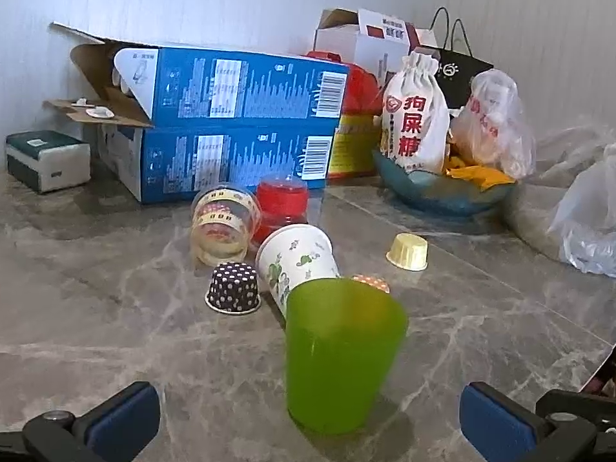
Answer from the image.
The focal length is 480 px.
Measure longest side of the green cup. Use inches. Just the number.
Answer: 3.9
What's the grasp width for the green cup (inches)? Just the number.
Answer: 2.6
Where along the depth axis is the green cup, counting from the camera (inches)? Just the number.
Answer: 10.9
